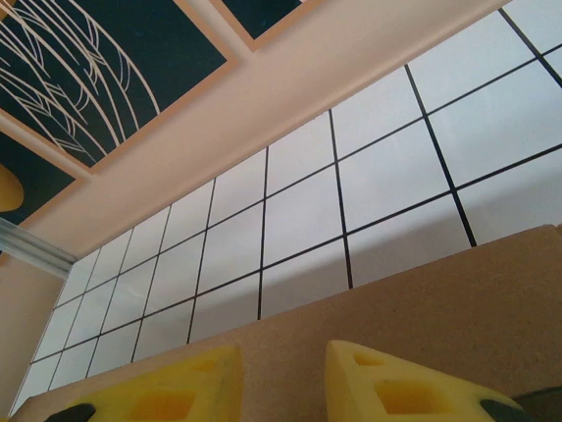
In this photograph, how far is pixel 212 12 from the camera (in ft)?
1.441

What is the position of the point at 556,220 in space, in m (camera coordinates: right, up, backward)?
(0.179, -0.006, -0.251)

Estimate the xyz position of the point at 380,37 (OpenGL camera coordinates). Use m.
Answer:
(0.114, 0.200, -0.452)

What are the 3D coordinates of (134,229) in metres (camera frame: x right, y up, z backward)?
(-0.253, -0.032, -0.666)

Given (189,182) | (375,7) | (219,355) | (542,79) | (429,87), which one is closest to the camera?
(219,355)

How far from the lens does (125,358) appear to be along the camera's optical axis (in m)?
0.470

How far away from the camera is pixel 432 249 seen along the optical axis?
295 mm

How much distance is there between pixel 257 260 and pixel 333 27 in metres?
0.277

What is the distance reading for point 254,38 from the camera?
1.510 feet

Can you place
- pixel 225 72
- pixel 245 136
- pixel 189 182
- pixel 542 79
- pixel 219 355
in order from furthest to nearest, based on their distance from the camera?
pixel 189 182, pixel 245 136, pixel 225 72, pixel 542 79, pixel 219 355

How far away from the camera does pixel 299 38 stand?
0.458 meters

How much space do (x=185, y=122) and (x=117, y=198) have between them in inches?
8.77

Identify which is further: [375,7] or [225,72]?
[225,72]

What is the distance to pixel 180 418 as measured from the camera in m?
0.071

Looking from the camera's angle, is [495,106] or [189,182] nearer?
[495,106]

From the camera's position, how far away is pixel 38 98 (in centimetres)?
53.1

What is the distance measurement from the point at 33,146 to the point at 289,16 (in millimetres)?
438

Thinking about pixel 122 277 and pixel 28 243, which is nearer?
pixel 122 277

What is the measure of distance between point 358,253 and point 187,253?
262 mm

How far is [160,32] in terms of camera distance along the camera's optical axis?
1.503 ft

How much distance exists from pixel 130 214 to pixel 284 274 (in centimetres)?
42.5

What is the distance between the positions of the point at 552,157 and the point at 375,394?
283 millimetres

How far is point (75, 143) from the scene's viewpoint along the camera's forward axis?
58.8cm
